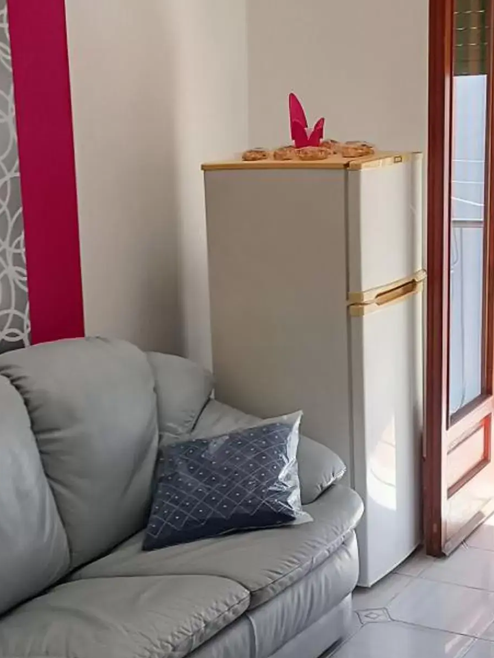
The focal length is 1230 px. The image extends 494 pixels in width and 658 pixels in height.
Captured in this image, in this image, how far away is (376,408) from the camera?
395cm

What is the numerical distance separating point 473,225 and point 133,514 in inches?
67.9

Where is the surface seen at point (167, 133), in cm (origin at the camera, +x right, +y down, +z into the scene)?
(-28, -68, 431)

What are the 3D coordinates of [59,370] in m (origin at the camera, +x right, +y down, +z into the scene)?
(-0.53, 0.12, 3.46)

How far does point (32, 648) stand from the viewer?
2.81 m

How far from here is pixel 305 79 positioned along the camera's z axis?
464cm

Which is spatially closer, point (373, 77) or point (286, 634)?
point (286, 634)

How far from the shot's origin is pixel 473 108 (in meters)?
4.35

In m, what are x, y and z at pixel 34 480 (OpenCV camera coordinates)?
(-0.56, 0.40, 3.24)

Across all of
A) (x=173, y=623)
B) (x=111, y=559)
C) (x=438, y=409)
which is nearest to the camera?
(x=173, y=623)

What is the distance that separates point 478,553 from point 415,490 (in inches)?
13.6

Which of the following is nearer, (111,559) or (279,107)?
(111,559)

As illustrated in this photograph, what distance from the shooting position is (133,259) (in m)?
4.17

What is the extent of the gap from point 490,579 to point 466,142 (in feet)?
4.97

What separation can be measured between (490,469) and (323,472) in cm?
130

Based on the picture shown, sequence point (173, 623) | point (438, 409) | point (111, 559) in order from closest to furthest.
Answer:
point (173, 623) → point (111, 559) → point (438, 409)

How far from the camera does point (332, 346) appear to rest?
3.87 meters

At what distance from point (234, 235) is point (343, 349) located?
1.71ft

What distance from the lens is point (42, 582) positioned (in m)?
3.21

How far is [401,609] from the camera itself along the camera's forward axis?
393 cm

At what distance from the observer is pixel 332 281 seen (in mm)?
3829

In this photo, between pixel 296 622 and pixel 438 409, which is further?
pixel 438 409

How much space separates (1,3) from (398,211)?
4.57 feet
